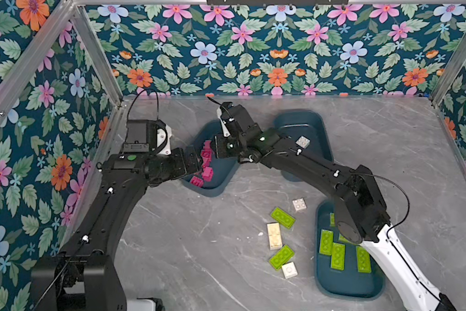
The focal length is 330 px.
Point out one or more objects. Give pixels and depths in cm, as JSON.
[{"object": "green long brick", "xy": [327, 241], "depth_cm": 88.4}, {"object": "green long brick", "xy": [285, 253], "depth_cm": 87.0}, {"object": "green long brick", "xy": [338, 254], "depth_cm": 86.1}, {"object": "black bracket on rail", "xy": [265, 1], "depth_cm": 93.3}, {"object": "white small brick", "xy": [299, 205], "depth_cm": 95.0}, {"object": "white small brick", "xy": [289, 270], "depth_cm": 83.7}]
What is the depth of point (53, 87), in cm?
91.5
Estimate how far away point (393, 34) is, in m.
1.065
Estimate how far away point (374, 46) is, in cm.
110.0
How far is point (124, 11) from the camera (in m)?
0.986
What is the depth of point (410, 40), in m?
1.080
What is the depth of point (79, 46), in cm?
103.3
